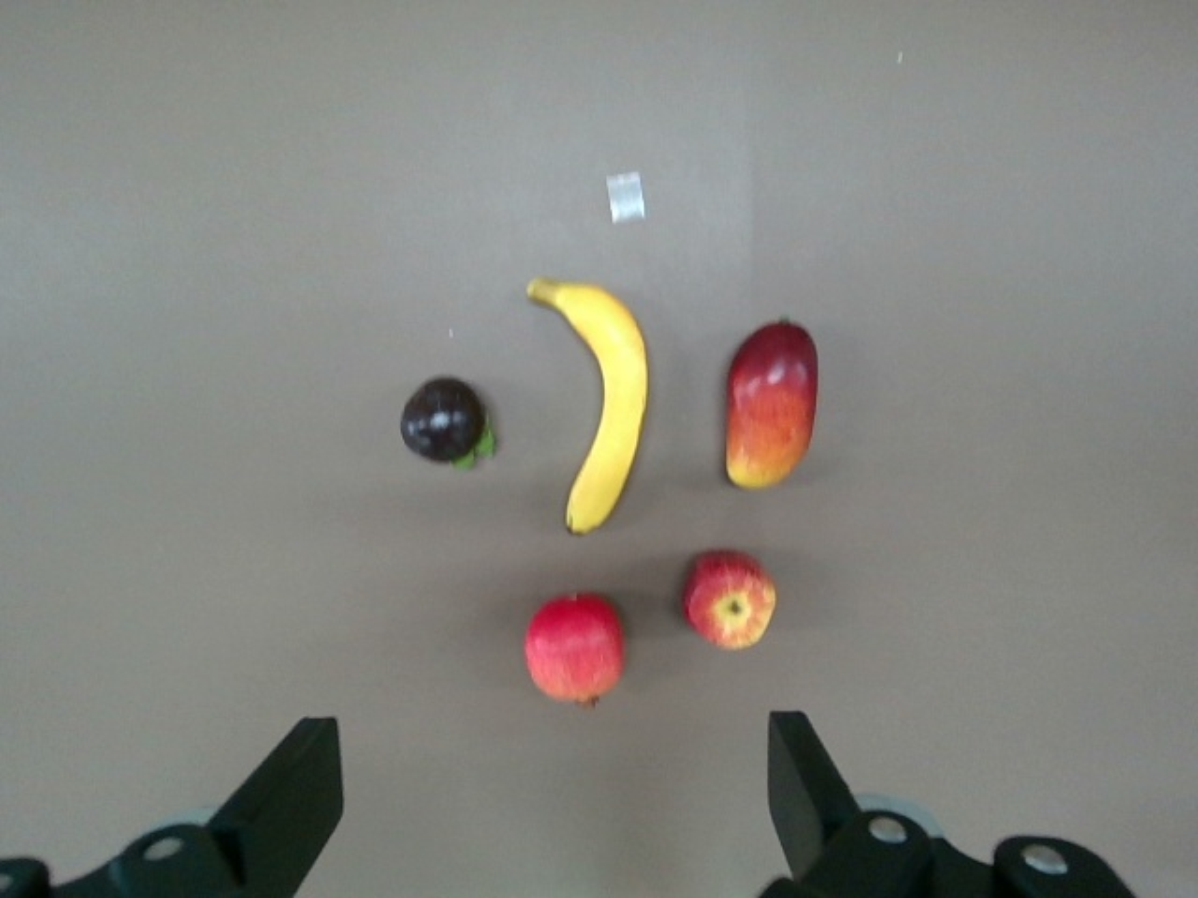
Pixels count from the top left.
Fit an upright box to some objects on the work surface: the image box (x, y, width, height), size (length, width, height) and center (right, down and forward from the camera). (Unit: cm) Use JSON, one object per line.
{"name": "red apple", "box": [683, 550, 94, 99], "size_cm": [6.3, 6.1, 7.3], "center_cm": [9.4, 10.5, 54.2]}
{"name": "yellow banana", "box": [528, 279, 120, 256], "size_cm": [18.3, 7.3, 3.6], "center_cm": [0.0, -3.4, 53.7]}
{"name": "red apple", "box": [524, 593, 99, 114], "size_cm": [7.5, 6.9, 6.6], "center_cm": [-1.8, 14.6, 55.4]}

